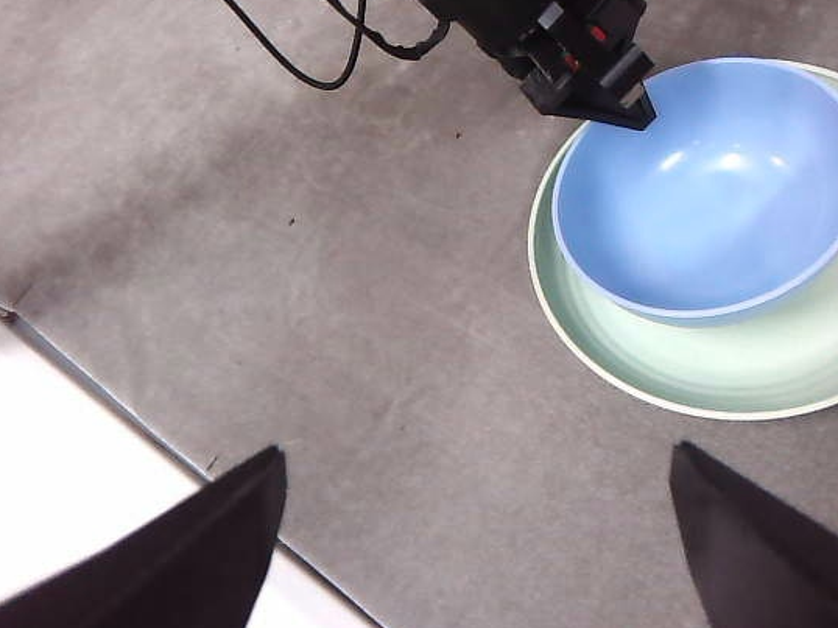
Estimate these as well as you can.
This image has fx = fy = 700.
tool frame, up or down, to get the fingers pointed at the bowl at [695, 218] The gripper should go down.
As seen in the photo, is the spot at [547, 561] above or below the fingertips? The spot at [547, 561] appears below the fingertips in the photo.
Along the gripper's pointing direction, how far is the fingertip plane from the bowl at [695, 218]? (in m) 0.259 metres ahead.
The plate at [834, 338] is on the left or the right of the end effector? That's right.
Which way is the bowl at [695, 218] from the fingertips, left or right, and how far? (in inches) Around 4.5 inches right.
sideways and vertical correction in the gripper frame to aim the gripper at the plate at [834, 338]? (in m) It's 0.163 metres right and 0.063 metres down.
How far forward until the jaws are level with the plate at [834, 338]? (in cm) About 19.2 centimetres along the axis.
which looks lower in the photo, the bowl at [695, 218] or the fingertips The fingertips are lower in the photo.
